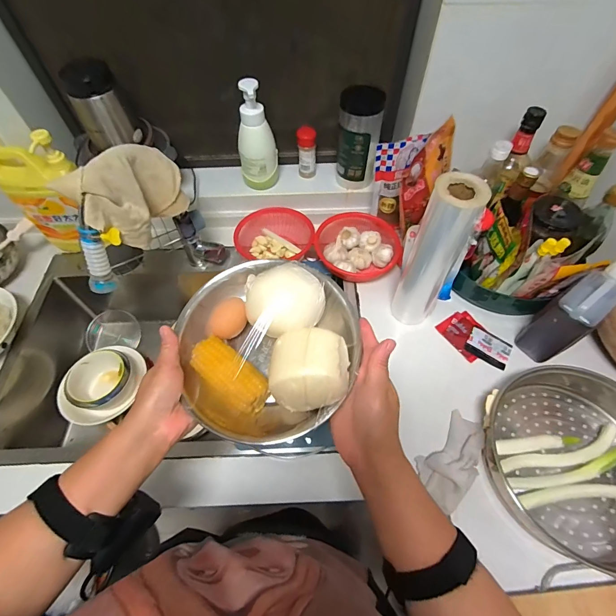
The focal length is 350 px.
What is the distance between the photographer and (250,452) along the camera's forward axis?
55.5 centimetres

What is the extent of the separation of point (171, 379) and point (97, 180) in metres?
0.299

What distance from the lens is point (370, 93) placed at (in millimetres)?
625

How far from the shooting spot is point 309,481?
20.94 inches

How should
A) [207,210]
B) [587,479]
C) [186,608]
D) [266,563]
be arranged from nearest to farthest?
[186,608]
[266,563]
[587,479]
[207,210]

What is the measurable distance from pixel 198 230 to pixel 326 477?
509 mm

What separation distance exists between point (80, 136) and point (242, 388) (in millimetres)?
685

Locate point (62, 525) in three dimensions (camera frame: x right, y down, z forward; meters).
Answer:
(-0.206, 0.183, 0.291)

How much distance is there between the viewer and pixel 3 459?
571 millimetres

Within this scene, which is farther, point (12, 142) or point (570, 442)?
point (12, 142)

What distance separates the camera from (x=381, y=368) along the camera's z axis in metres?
0.339

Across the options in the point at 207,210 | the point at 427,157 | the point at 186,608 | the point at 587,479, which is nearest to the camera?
the point at 186,608

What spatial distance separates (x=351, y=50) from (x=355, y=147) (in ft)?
0.569

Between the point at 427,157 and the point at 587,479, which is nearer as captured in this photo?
the point at 587,479

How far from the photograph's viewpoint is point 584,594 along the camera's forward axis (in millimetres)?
446

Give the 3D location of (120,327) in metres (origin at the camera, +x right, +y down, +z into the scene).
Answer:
(-0.479, 0.049, 0.887)

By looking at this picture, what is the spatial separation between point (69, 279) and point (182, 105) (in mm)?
465

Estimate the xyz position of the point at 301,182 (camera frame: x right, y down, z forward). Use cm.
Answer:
(-1.4, -29.2, 80.5)

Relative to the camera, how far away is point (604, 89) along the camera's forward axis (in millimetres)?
596

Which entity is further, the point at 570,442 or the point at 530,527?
the point at 570,442

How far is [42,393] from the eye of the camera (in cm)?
71.8

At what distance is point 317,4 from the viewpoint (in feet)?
1.982

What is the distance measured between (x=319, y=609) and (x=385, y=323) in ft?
1.881
